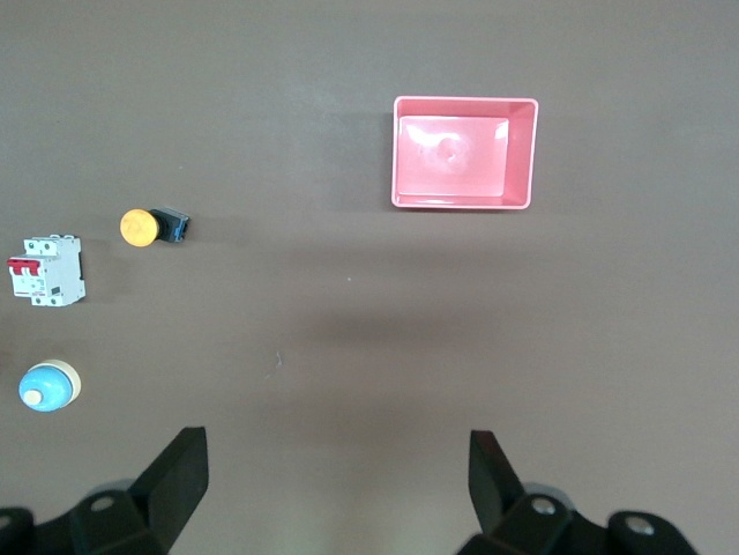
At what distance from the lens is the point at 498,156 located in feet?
1.711

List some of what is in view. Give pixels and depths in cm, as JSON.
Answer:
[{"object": "pink box", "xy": [464, 154], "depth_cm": 52.1}]

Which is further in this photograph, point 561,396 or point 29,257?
point 561,396

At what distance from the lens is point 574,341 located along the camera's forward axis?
0.571 meters

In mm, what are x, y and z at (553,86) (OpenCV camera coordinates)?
(207, -220, 506)

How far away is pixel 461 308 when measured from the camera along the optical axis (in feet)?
1.843

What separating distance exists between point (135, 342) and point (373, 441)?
0.337 metres

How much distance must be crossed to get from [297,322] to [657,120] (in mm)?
490

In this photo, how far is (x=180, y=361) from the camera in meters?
0.577

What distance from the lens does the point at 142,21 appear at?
0.490 meters

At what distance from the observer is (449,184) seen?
52.8 centimetres

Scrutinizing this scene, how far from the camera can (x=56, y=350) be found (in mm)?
574

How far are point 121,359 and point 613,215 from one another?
645 millimetres

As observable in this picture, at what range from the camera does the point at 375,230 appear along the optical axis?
0.541m

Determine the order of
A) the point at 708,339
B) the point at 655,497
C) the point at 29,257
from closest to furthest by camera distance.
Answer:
the point at 29,257 → the point at 708,339 → the point at 655,497

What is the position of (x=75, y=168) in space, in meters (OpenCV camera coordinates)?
(-0.352, -0.132, 0.525)

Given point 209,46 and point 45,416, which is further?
point 45,416

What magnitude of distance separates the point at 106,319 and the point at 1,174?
207mm
